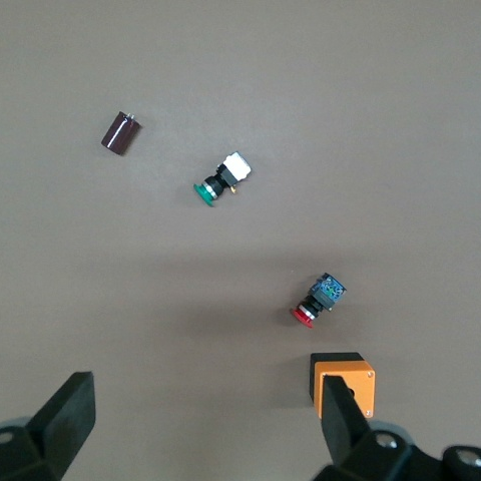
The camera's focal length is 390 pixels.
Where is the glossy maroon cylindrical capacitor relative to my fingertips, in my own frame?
left: 0.135 meters, up: 0.170 meters, forward: 0.374 meters
